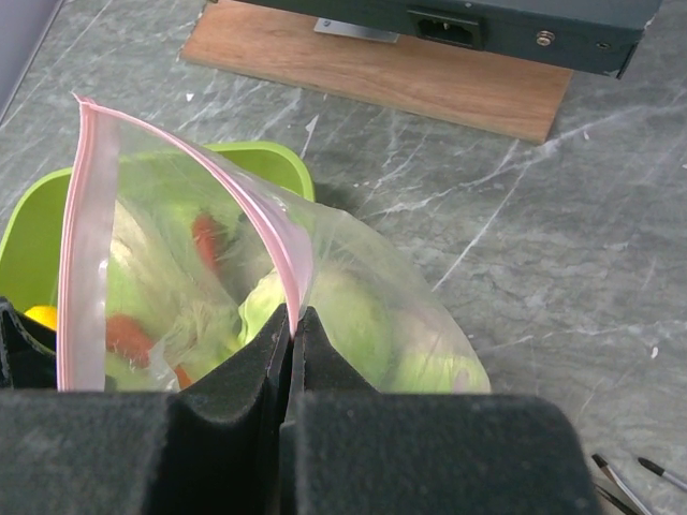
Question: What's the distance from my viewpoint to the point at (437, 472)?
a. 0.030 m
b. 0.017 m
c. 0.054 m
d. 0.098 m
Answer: a. 0.030 m

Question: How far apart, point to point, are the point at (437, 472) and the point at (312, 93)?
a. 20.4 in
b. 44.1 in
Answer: a. 20.4 in

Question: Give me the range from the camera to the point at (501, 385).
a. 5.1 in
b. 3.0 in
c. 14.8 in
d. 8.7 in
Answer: c. 14.8 in

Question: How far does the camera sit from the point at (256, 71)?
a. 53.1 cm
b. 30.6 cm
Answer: a. 53.1 cm

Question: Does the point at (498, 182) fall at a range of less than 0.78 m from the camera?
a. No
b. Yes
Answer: b. Yes

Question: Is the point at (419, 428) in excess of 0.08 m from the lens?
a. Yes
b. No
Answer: b. No

